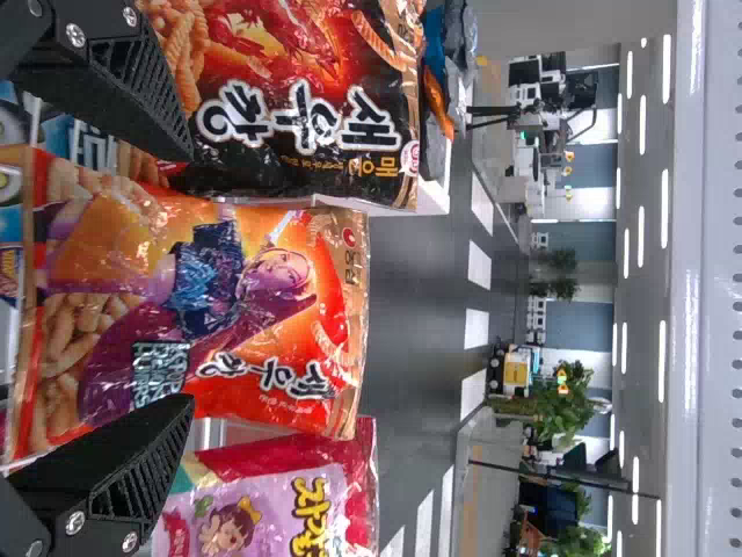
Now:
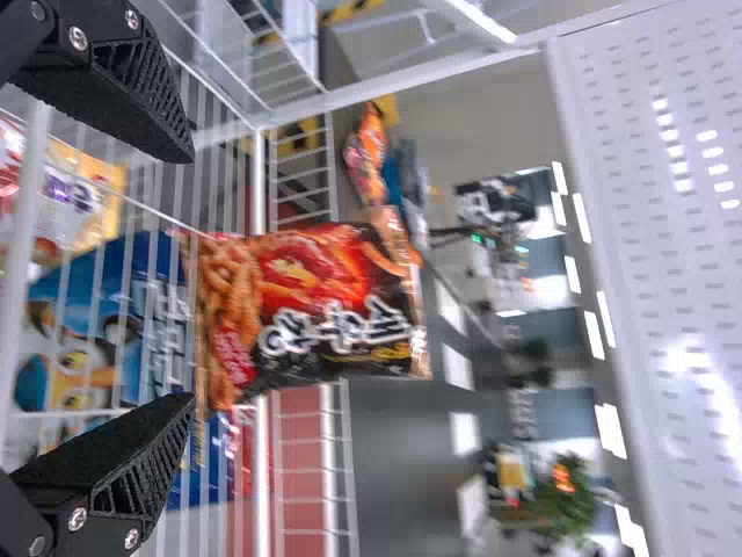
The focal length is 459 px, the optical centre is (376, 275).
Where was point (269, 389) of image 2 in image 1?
[211, 189]
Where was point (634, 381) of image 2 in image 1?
[693, 231]
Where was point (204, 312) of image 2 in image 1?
hidden
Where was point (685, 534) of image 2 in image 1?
[709, 426]
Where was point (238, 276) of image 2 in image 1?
[176, 29]
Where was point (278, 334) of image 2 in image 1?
[223, 114]
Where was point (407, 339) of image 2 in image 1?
[396, 154]
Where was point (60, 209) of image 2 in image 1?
out of view
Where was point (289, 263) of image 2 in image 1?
[248, 21]
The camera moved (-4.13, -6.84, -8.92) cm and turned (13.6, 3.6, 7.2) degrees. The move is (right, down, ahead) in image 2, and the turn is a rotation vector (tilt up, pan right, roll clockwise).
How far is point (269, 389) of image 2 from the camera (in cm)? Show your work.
Same point in image 1: (211, 189)
Lens distortion: small
Corrected for the turn = (211, 189) rotated by (-13.6, -3.6, -7.2) degrees = (177, 321)
Shift in x = 177 - 269 = -92 px
Pixels from centre = 177 - 376 = -199 px
Depth = (focal length * move right - pixels from centre * move ahead) / shift = (459 * (-4.13) - (-199) * (-8.92)) / (-92) = (-1895.67 - 1775.08) / (-92) = -3670.75 / (-92) = 39.9 cm
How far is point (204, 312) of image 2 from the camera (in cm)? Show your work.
Same point in image 1: hidden, so can't triangulate
Depth ~ 40.1 cm
